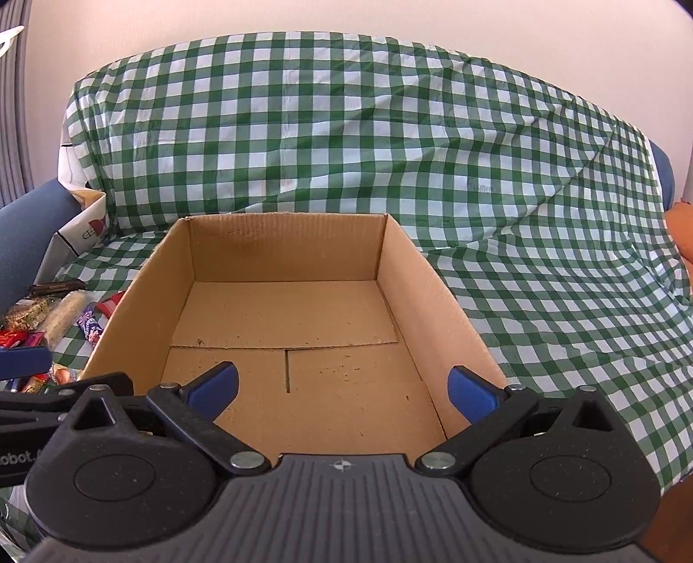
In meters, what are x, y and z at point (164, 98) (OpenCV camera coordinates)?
(-0.371, -0.398, 0.510)

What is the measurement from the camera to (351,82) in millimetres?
556

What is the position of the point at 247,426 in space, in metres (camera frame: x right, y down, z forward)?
(-0.088, 0.125, 0.269)

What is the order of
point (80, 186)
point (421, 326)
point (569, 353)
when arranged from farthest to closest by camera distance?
point (80, 186) → point (569, 353) → point (421, 326)

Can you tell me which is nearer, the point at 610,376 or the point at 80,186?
the point at 610,376

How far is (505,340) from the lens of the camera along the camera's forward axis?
0.42 meters

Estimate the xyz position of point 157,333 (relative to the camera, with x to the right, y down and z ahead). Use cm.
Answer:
(-19.5, 4.5, 29.8)

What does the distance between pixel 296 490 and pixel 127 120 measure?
2.345 feet

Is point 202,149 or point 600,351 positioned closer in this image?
point 600,351

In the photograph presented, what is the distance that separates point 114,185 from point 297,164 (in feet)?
1.30

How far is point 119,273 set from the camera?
471mm

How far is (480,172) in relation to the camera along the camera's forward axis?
2.103 ft

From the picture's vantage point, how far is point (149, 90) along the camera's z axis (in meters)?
0.50

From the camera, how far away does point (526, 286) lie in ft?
1.81

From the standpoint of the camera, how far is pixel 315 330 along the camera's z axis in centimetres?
37.9

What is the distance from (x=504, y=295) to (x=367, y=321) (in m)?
0.28

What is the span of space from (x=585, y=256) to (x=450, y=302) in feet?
2.20

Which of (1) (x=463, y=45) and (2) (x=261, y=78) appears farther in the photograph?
(1) (x=463, y=45)

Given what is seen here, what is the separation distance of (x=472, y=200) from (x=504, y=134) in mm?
183

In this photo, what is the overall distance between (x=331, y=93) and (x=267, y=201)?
25.4 centimetres

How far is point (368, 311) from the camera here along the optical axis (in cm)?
41.4

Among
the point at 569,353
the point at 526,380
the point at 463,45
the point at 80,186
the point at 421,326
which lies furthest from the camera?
the point at 463,45

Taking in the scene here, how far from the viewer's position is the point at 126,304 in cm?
23.7
